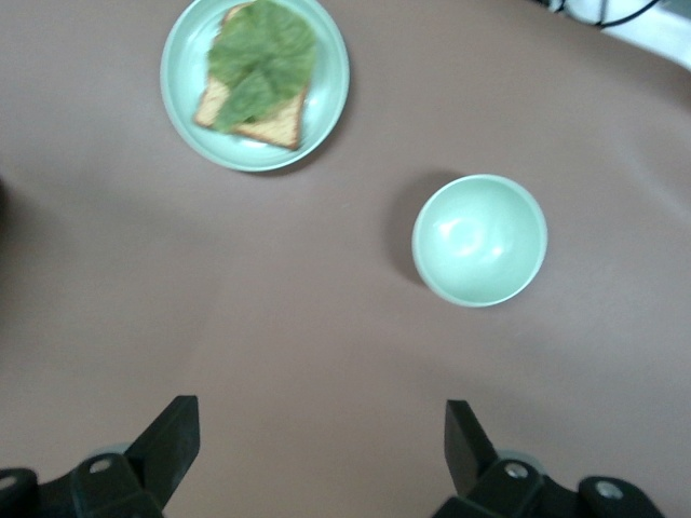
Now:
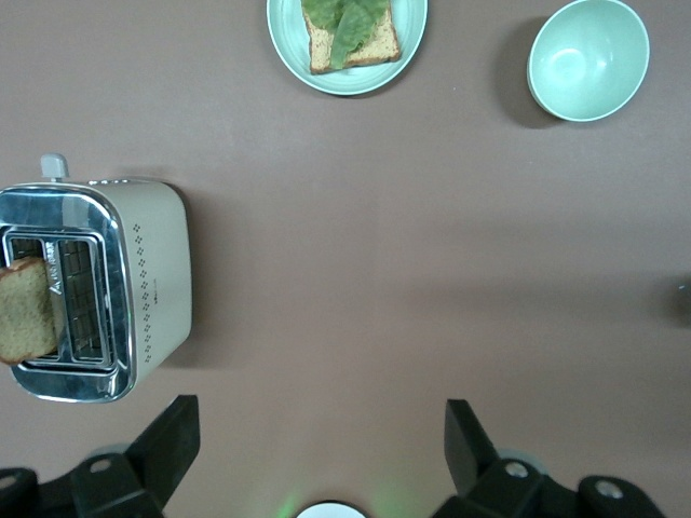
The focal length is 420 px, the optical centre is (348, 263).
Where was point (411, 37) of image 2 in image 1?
[316, 134]
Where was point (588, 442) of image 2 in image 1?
out of view
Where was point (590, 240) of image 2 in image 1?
[430, 424]
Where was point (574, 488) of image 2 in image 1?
on the gripper
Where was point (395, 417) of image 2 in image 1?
out of view
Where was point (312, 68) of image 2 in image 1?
[196, 119]
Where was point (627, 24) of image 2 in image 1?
[530, 222]
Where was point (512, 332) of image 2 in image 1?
[313, 493]
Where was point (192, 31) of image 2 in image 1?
[87, 23]
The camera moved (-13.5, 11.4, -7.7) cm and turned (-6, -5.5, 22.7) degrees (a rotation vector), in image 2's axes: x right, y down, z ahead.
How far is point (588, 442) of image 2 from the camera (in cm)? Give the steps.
Match in image 1: out of view, so can't triangulate
Depth: about 65.2 cm
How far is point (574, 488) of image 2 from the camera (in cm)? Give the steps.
Match in image 1: it moves with the camera, so can't triangulate
Depth: about 67.0 cm
